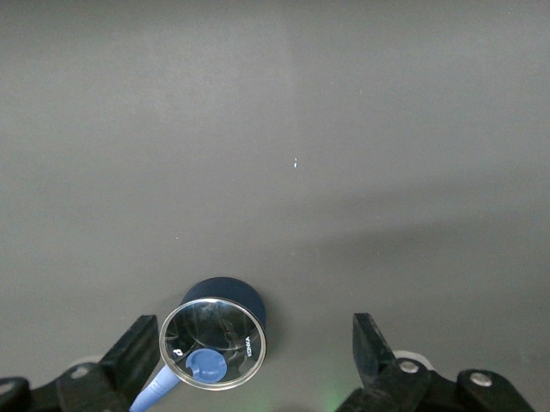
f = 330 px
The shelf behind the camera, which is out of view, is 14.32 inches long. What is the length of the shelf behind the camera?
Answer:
The shelf is 14.32 inches long.
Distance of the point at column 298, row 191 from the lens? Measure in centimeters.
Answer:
Roughly 55.4 cm
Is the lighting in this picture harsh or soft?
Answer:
The lighting is fairly soft and dim, with only faint shadows.
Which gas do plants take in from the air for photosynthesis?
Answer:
Carbon dioxide
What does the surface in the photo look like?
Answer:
It is a plain, smooth grey surface with a few tiny specks on it.
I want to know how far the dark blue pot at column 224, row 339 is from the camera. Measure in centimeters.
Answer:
Roughly 52.9 cm
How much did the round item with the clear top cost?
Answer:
The photo doesn't show its price, so I can't tell.
